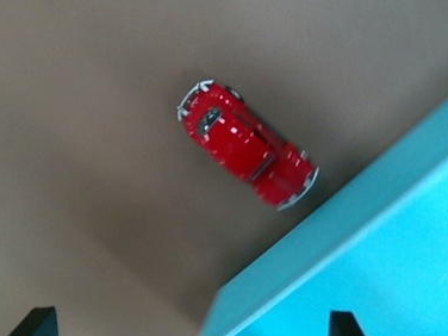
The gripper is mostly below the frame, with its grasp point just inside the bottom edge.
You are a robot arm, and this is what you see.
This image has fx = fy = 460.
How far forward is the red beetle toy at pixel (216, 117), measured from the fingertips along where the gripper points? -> 16.0 centimetres
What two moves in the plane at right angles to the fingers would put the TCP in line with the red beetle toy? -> 0.4 centimetres to the right / 6.7 centimetres up
